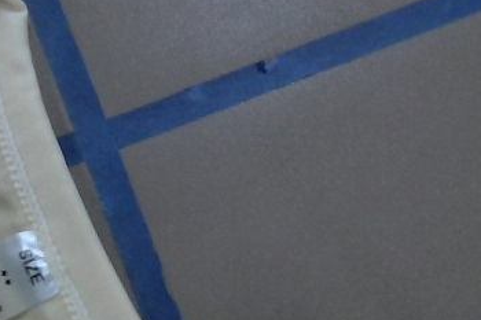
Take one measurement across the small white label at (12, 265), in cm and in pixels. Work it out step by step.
Real size ≈ 2.0 cm
Endpoints: (2, 240), (31, 307)
Size in the image = √((31 − 2)² + (307 − 240)²) = 73 px
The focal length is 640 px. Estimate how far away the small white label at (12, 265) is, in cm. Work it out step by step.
Distance = focal length × real size ÷ size in the image = 640 × 2.0 ÷ 73 = 17.5 cm
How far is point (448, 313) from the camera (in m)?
0.166
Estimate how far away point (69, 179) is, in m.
0.177
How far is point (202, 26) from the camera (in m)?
0.189
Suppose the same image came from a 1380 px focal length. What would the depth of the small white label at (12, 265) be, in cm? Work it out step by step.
Distance = focal length × real size ÷ size in the image = 1380 × 2.0 ÷ 73 = 37.8 cm
